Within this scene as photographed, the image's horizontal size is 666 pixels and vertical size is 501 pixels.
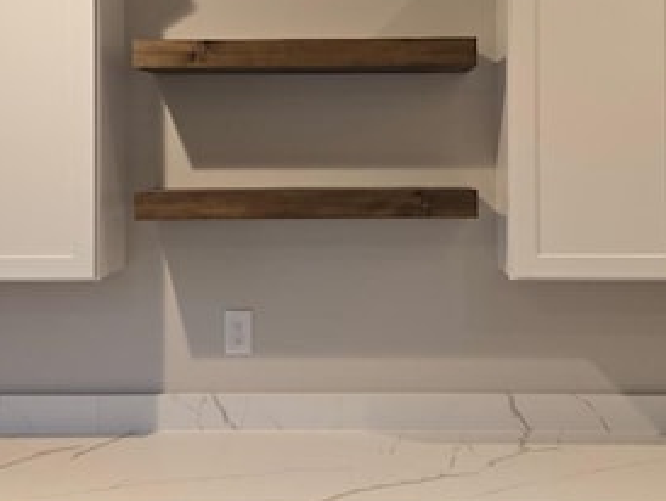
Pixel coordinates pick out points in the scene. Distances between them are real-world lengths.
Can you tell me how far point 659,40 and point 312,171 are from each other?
905 millimetres

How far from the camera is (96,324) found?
9.27ft

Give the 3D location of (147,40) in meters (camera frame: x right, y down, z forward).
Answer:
(-0.46, -0.52, 2.67)

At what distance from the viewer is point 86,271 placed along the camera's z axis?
8.22ft

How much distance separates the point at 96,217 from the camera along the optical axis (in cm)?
249

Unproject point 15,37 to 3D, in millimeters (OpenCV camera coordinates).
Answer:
(-723, -485, 2457)

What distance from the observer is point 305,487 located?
2.34m

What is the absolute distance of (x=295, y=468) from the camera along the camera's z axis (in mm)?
2496

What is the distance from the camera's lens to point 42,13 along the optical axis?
2451mm

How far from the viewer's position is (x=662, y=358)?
277cm

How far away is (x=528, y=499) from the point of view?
2.25 meters

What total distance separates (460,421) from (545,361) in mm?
263

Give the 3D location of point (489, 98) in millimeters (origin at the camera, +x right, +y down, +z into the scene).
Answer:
(398, -386, 2741)

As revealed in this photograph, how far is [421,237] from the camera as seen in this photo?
2780 millimetres

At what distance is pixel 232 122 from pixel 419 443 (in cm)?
92

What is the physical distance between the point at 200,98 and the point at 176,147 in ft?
0.46

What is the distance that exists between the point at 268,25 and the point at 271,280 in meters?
0.65

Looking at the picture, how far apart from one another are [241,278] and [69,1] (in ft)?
2.68
